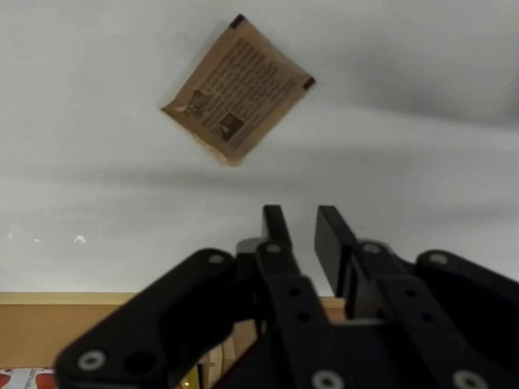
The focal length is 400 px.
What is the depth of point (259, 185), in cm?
22.9
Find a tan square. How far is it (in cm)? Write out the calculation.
Pixel: (236, 92)
Endpoints: (196, 139), (276, 48)
Span in pixels = √((276 - 196)² + (139 - 48)²) = 121 px
Physical span ≈ 5.9 cm
Distance = focal length × physical span / span in pixels = 400 × 5.9 / 121 = 19.5 cm
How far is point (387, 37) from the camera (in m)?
0.184
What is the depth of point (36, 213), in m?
0.221
